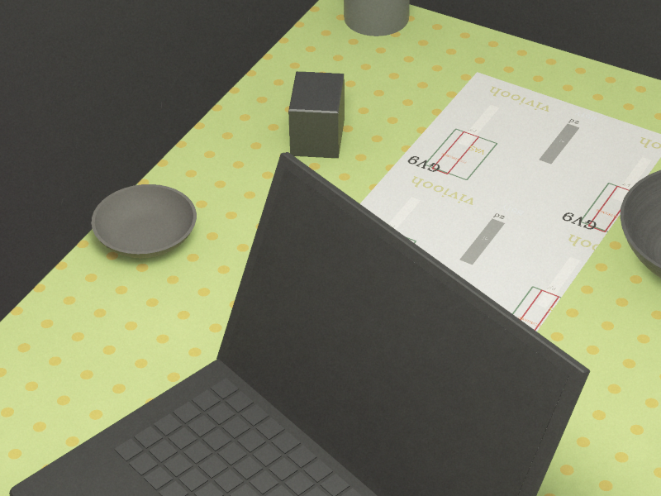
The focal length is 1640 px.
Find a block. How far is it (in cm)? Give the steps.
Pixel: (316, 114)
Opposite edges: (314, 156), (318, 72)
Apparent span = sqrt((318 - 314)**2 + (156 - 72)**2) = 84 px
True span ~ 8.0 cm
Distance = focal length * true span / apparent span = 1640 * 8.0 / 84 = 156.2 cm
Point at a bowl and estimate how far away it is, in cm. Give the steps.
Pixel: (144, 220)
Opposite edges: (92, 221), (195, 221)
Apparent span = 195 - 92 = 103 px
True span ~ 9.1 cm
Distance = focal length * true span / apparent span = 1640 * 9.1 / 103 = 144.9 cm
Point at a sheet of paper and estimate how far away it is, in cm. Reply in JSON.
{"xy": [514, 190], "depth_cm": 150.5}
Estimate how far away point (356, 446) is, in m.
1.239
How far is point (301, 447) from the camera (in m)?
1.265
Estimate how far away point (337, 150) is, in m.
1.534
